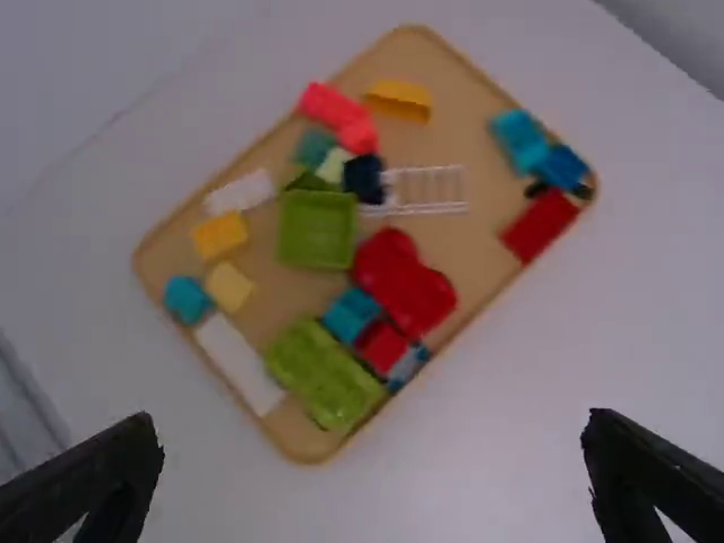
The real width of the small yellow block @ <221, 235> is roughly 4.9cm.
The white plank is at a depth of 38.4cm.
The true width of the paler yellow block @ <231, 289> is 4.1cm.
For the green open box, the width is 6.4cm.
